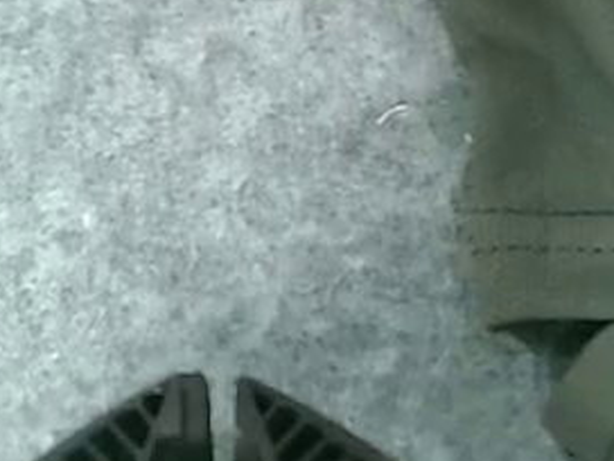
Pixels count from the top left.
- So how far away from us is point 190,261 in this picture, in centimetres? No need to be exact. Digits only.
= 16
- So how far away from us is point 337,138 in this picture, in centimetres? No need to be exact. Digits only.
= 17
- So how far away from us is point 389,186 in this picture, in centimetres? No need to be exact. Digits only.
= 16
- So how far away from us is point 484,7 in this picture, in centimetres? No need to be exact. Digits only.
= 17
- So how far away from us is point 71,267 in this picture, in centimetres? No need to be exact. Digits only.
= 16
- So how far away from us is point 10,303 in this picture, in centimetres? No need to be exact. Digits only.
= 16
